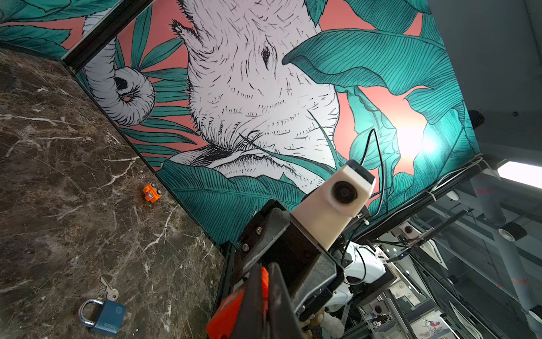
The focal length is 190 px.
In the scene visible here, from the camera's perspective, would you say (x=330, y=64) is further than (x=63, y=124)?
Yes

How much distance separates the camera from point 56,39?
471mm

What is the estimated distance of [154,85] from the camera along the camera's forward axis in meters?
0.588

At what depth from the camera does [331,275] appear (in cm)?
17.0

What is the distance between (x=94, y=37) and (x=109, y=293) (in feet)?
2.077

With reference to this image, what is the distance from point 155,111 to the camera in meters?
0.607

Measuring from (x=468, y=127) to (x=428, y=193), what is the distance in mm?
243

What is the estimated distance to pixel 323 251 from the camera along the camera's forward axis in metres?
0.187

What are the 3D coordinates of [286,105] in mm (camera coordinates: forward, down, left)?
(624, -196, -47)

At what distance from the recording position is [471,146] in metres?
0.701

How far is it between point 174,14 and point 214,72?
0.604ft

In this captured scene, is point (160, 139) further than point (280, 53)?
Yes

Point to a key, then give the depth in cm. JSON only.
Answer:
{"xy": [110, 291], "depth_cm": 31.5}

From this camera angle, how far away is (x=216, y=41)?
1.867 ft

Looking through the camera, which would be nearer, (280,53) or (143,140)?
(280,53)

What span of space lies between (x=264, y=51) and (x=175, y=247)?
578 mm

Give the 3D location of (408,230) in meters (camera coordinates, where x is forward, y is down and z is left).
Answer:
(0.727, 0.205, -0.497)

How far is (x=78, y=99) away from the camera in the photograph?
1.541 ft
